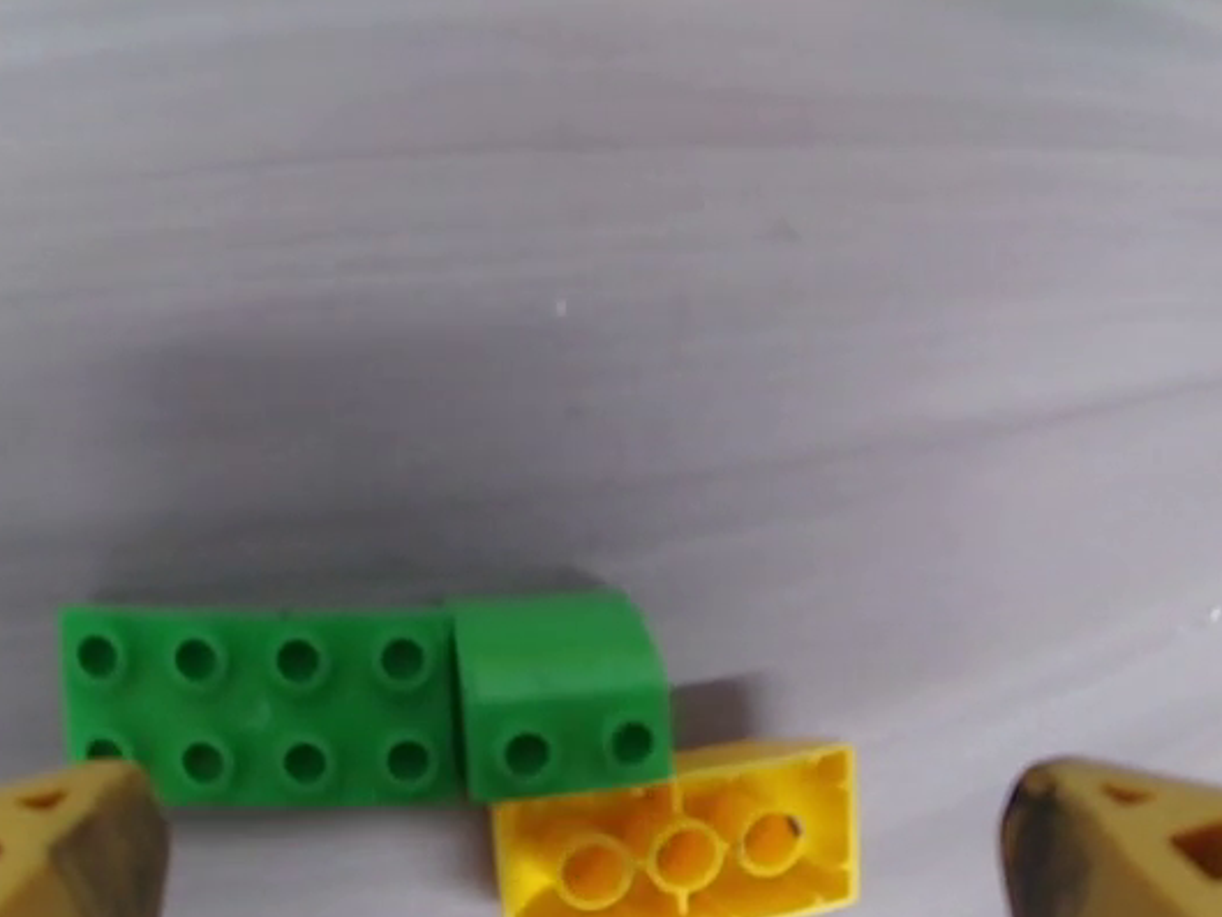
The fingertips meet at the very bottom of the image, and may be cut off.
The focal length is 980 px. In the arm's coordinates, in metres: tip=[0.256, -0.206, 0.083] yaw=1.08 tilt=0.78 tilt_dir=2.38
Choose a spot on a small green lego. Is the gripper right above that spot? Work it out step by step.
Small green lego: at (562, 696)
Going straight down, the gripper lands at: (497, 774)
Gap right in the image ≈ 0.010 m
Gap up in the image ≈ 0.013 m
Image right, in the arm's axes = (cos(yaw), sin(yaw)) = (cos(1.08), sin(1.08)) = (0.471, 0.882)
Image up, in the arm's axes = (-sin(yaw), cos(yaw)) = (-0.882, 0.471)
Move = gap right * image right + gap up * image up = 0.010 * (0.471, 0.882) + 0.013 * (-0.882, 0.471) = (-0.007, 0.015) m
New position = tip + move = (0.256, -0.206) + (-0.007, 0.015) = (0.249, -0.191) m
Length of the move = sqrt((-0.007)^2 + 0.015^2) = 0.017 m
Lined up (within 0.02 m)? 0.017 < 0.02, so yes
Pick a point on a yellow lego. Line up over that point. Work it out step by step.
Yellow lego: at (675, 853)
Going straight down, the gripper lands at: (497, 774)
Gap right in the image ≈ 0.033 m
Gap up in the image ≈ -0.017 m
Image right, in the arm's axes = (cos(yaw), sin(yaw)) = (cos(1.08), sin(1.08)) = (0.471, 0.882)
Image up, in the arm's axes = (-sin(yaw), cos(yaw)) = (-0.882, 0.471)
Move = gap right * image right + gap up * image up = 0.033 * (0.471, 0.882) + (-0.017) * (-0.882, 0.471) = (0.031, 0.021) m
New position = tip + move = (0.256, -0.206) + (0.031, 0.021) = (0.287, -0.185) m
Length of the move = sqrt(0.031^2 + 0.021^2) = 0.037 m
Lined up already (within 0.02 m)? 0.037 >= 0.02, so no
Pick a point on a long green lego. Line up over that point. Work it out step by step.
Long green lego: at (255, 705)
Going straight down, the gripper lands at: (497, 774)
Gap right in the image ≈ -0.036 m
Gap up in the image ≈ 0.009 m
Image right, in the arm's axes = (cos(yaw), sin(yaw)) = (cos(1.08), sin(1.08)) = (0.471, 0.882)
Image up, in the arm's axes = (-sin(yaw), cos(yaw)) = (-0.882, 0.471)
Move = gap right * image right + gap up * image up = -0.036 * (0.471, 0.882) + 0.009 * (-0.882, 0.471) = (-0.025, -0.028) m
New position = tip + move = (0.256, -0.206) + (-0.025, -0.028) = (0.231, -0.234) m
Length of the move = sqrt((-0.025)^2 + (-0.028)^2) = 0.038 m
Lined up already (within 0.02 m)? 0.038 >= 0.02, so no
